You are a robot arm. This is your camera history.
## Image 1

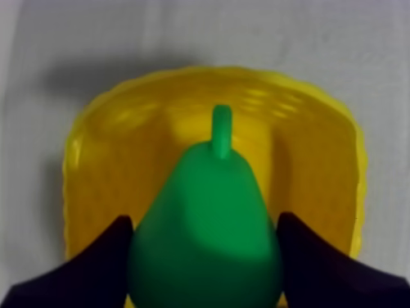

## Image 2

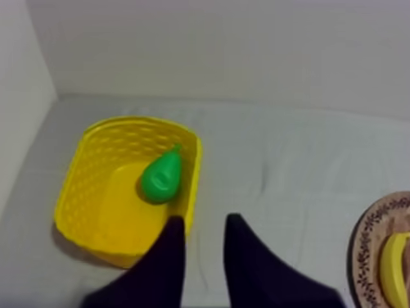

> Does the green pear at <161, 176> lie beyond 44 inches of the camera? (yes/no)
no
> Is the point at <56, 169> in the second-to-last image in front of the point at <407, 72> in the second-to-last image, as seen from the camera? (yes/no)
no
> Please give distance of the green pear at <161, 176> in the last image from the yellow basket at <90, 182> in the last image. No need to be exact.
5 inches
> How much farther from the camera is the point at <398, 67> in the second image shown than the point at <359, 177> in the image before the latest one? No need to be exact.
16 inches
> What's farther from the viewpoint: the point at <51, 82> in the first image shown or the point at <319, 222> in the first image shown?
the point at <51, 82> in the first image shown
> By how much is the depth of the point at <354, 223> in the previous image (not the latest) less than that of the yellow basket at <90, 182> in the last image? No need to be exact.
13 inches
